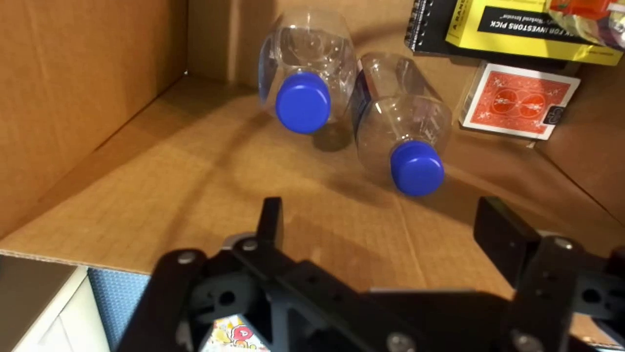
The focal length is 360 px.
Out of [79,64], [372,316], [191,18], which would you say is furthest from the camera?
[191,18]

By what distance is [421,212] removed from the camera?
241 millimetres

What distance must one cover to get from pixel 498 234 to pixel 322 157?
0.15 m

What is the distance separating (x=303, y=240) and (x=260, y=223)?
6.6 centimetres

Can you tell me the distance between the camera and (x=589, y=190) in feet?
1.01

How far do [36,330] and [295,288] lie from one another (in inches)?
68.85

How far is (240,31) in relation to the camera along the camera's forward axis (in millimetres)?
326

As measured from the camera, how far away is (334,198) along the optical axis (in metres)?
0.23

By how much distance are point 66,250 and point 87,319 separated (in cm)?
198.3

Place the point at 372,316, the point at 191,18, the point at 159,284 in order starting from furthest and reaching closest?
1. the point at 191,18
2. the point at 159,284
3. the point at 372,316

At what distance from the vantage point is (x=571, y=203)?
291 mm

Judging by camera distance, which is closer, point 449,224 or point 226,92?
point 449,224

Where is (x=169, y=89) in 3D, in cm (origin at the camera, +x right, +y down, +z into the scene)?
(-12.8, -7.7, 31.4)

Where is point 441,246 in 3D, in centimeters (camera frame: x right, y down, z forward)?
(7.6, 4.2, 21.7)

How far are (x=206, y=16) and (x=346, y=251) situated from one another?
250mm

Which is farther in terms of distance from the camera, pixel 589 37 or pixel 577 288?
pixel 589 37

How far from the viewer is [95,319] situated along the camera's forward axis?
6.001 ft

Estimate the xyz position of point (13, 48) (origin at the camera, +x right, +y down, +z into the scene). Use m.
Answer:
(-0.120, -0.051, 0.143)

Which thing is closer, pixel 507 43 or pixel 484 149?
pixel 507 43

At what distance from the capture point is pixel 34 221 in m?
0.16

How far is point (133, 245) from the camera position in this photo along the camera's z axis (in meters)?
0.17

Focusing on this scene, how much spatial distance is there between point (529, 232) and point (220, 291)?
0.355 feet

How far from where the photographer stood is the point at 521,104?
13.34 inches
